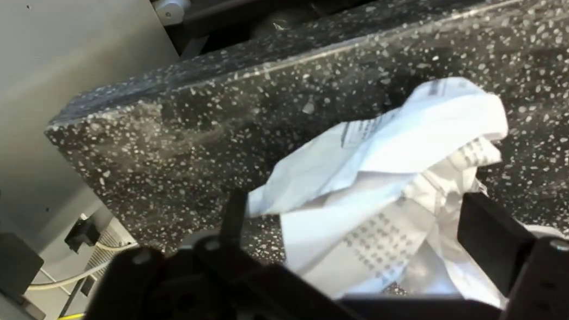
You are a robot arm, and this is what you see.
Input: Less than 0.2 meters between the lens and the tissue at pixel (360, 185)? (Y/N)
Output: Y
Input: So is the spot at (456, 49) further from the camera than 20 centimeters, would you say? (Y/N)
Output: N
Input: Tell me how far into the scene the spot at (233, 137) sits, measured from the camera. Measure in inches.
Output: It's about 6.8 inches away.
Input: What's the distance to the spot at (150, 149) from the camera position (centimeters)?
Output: Around 18.1 centimeters.
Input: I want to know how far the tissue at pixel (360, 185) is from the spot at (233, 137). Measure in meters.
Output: Just about 0.063 meters.
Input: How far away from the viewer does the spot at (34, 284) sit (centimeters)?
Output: It's about 43.3 centimeters away.
